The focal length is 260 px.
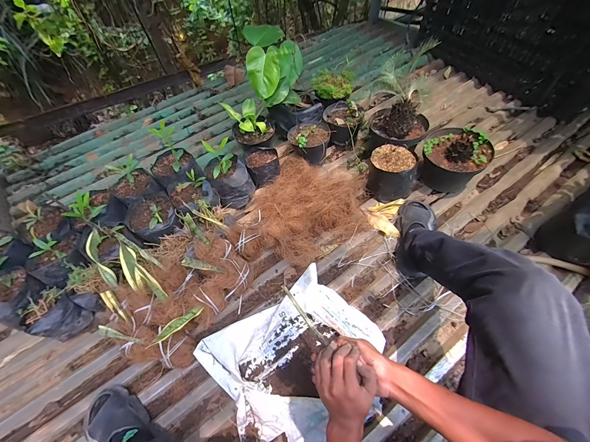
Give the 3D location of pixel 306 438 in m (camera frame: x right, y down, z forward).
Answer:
(0.027, 0.506, 0.607)

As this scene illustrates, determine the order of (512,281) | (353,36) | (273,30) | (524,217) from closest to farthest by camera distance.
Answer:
(512,281) → (524,217) → (273,30) → (353,36)

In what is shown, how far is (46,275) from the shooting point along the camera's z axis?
0.777 meters

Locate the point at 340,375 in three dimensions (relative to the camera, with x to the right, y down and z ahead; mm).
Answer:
(70, 236, 398)

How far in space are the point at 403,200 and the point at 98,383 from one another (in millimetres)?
1092

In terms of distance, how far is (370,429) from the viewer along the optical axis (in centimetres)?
61.5

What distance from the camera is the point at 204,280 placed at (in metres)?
0.757

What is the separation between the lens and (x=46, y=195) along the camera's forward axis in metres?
1.125

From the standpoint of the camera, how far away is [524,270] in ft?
1.245

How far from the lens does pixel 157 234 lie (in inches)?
33.69

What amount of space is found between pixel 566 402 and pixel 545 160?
1.101 meters

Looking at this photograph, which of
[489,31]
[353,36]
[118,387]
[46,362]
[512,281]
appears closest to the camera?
[512,281]

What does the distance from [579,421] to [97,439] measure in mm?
908

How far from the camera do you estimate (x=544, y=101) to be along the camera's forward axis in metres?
1.461

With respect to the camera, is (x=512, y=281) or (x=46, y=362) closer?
(x=512, y=281)

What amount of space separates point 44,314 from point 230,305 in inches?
19.78

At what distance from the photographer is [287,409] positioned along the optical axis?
59.6 centimetres

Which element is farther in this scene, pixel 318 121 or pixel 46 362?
pixel 318 121

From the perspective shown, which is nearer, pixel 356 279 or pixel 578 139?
pixel 356 279

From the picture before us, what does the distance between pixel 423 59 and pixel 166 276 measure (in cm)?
168.7

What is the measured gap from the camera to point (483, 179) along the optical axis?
1.008 meters

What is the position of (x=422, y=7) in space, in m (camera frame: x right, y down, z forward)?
(0.751, -1.257, 1.535)

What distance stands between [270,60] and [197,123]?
1.905 ft
